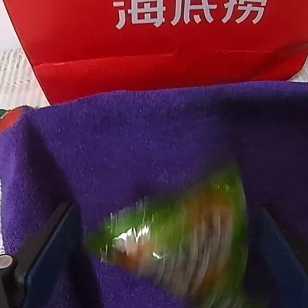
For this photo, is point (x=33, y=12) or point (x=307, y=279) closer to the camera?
Closer: point (x=307, y=279)
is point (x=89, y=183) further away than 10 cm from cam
yes
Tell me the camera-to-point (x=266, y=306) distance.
Depth: 13.6 cm.
